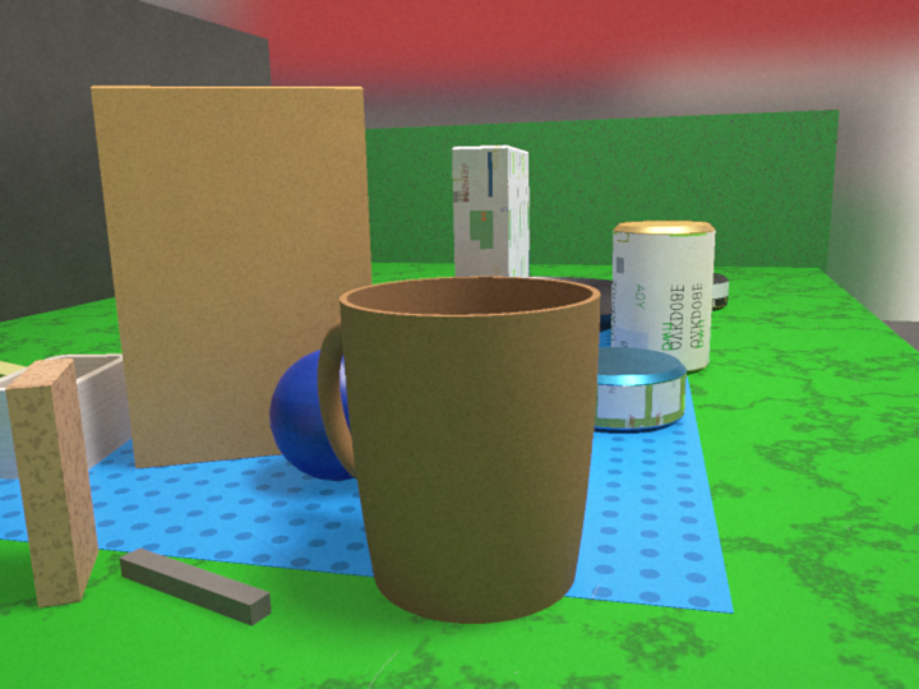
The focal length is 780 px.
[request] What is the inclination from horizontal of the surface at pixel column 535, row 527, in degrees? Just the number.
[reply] 85
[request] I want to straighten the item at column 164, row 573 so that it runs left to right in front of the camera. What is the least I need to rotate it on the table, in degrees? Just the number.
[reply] 31
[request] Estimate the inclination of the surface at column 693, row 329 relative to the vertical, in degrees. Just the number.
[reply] 0
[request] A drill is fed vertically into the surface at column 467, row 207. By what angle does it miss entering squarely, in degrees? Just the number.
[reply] 90
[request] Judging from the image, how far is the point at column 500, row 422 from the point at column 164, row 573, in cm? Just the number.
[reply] 14
